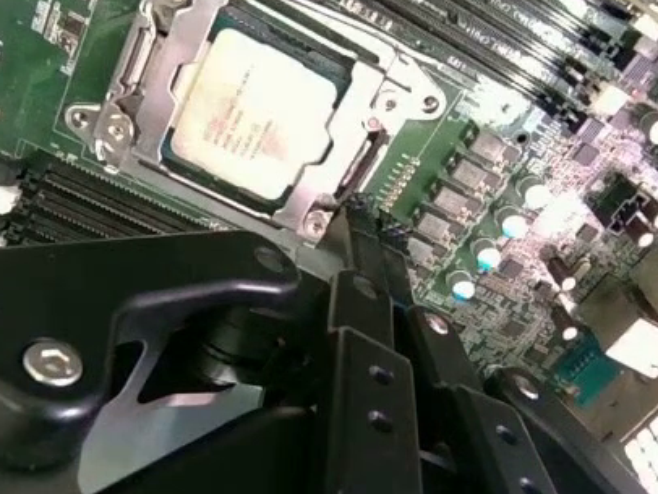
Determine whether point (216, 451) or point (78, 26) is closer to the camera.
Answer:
Point (216, 451).
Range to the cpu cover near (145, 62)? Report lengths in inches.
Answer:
7.4 inches.
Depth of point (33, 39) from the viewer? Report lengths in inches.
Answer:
7.5 inches.
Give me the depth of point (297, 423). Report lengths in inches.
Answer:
3.3 inches.
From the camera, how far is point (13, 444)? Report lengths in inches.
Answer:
2.6 inches.
